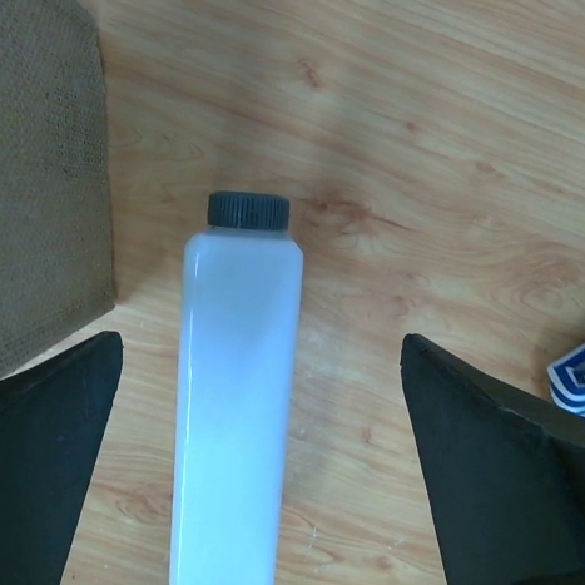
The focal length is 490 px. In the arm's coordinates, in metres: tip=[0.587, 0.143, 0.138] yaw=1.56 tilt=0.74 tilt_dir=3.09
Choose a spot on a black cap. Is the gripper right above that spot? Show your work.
Black cap: at (232, 209)
Going straight down, the gripper lands at: (260, 321)
Offset right in the picture ≈ -0.011 m
Offset up in the picture ≈ 0.042 m
Picture right, in the arm's axes = (cos(yaw), sin(yaw)) = (cos(1.56), sin(1.56)) = (0.011, 1.000)
Picture up, in the arm's axes = (-sin(yaw), cos(yaw)) = (-1.000, 0.011)
Move = offset right × picture right + offset up × picture up = -0.011 × (0.011, 1.000) + 0.042 × (-1.000, 0.011) = (-0.042, -0.011) m
Target = tip + move = (0.587, 0.143) + (-0.042, -0.011) = (0.545, 0.132) m
Length of the move = √((-0.042)² + (-0.011)²) = 0.043 m
Lined up (within 0.02 m)? 0.043 ≥ 0.02, so no
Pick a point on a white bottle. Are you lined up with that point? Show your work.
White bottle: at (243, 264)
Going straight down, the gripper lands at: (260, 321)
Offset right in the picture ≈ -0.006 m
Offset up in the picture ≈ 0.021 m
Picture right, in the arm's axes = (cos(yaw), sin(yaw)) = (cos(1.56), sin(1.56)) = (0.011, 1.000)
Picture up, in the arm's axes = (-sin(yaw), cos(yaw)) = (-1.000, 0.011)
Move = offset right × picture right + offset up × picture up = -0.006 × (0.011, 1.000) + 0.021 × (-1.000, 0.011) = (-0.021, -0.006) m
Target = tip + move = (0.587, 0.143) + (-0.021, -0.006) = (0.566, 0.137) m
Length of the move = √((-0.021)² + (-0.006)²) = 0.022 m
Lined up (within 0.02 m)? 0.022 ≥ 0.02, so no
